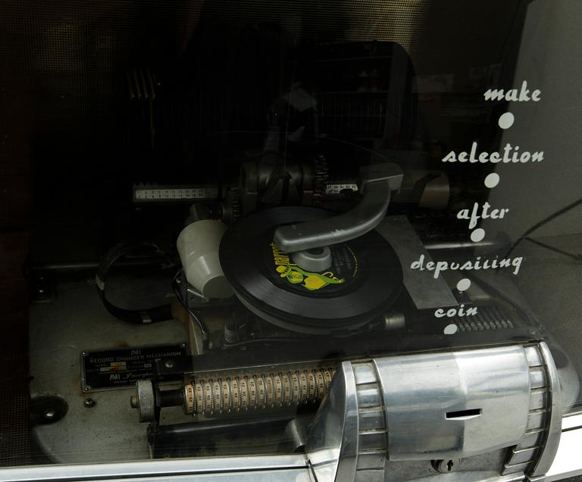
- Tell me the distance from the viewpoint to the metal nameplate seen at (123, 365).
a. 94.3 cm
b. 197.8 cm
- a.
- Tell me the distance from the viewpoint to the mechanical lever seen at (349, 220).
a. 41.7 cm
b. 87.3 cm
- b.
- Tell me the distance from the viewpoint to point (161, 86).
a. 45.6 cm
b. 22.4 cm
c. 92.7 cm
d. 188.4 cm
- c.
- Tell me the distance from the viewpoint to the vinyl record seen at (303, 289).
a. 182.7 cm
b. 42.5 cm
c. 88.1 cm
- c.
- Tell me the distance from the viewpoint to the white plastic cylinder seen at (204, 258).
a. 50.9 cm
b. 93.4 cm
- b.
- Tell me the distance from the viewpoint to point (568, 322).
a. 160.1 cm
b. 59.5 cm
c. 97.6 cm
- c.
